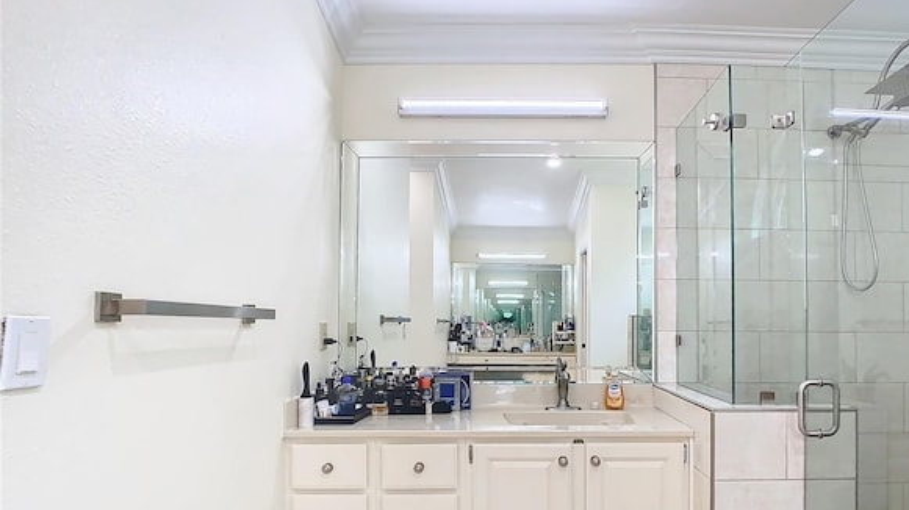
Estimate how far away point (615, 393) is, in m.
2.541
